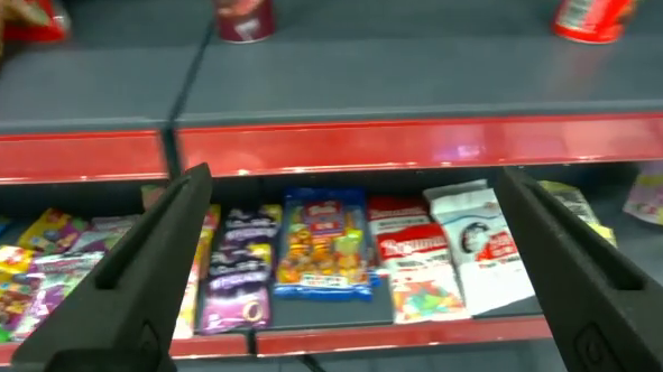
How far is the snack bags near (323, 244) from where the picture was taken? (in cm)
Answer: approximately 66.0 centimeters
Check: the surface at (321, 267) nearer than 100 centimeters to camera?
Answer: yes
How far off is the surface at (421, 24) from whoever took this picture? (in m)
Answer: approximately 0.427 meters
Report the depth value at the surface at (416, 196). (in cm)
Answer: approximately 75.9 centimeters
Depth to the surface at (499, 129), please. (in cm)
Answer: approximately 30.0 centimeters
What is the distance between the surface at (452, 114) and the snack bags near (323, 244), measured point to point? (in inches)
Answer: approximately 16.2 inches
